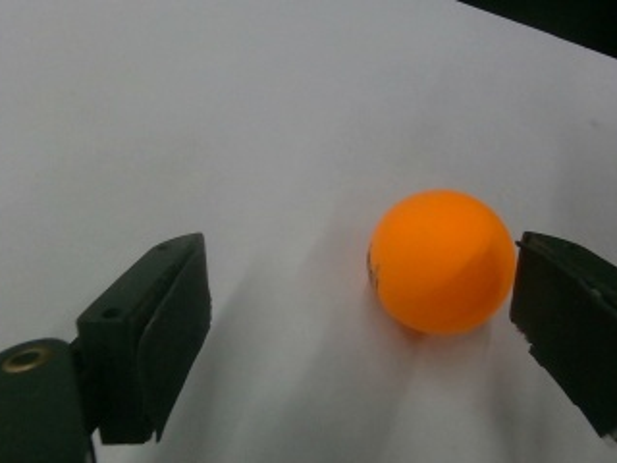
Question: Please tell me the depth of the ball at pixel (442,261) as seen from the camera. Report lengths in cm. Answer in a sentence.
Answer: The scene depth at the ball at pixel (442,261) is 10.1 cm.

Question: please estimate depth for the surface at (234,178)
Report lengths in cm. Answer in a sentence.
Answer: The camera sees the surface at (234,178) at a depth of 15.4 cm.

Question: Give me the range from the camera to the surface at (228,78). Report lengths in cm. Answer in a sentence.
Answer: The camera sees the surface at (228,78) at a depth of 19.0 cm.

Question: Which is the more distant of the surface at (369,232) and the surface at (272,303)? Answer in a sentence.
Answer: Between the surface at (369,232) and the surface at (272,303), the greater distance from the camera belongs to the surface at (369,232).

